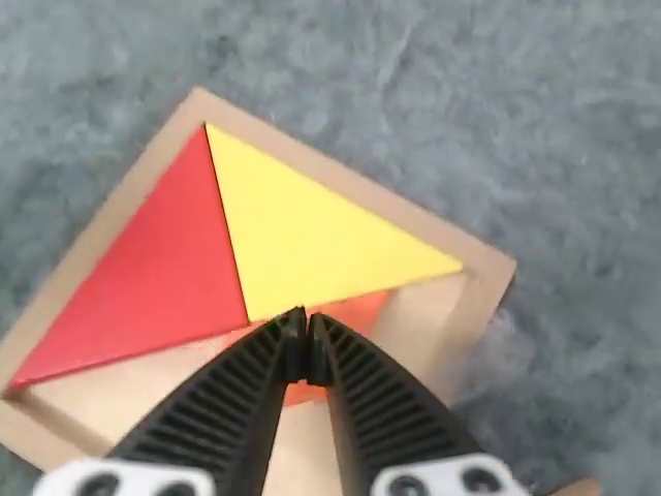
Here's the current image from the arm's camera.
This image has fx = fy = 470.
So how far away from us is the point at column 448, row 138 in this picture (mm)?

168

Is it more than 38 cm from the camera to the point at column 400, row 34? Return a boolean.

false

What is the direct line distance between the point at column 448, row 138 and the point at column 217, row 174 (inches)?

3.2

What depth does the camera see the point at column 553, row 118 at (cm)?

17.2

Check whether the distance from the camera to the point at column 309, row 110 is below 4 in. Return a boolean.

false

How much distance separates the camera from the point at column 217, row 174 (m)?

0.149

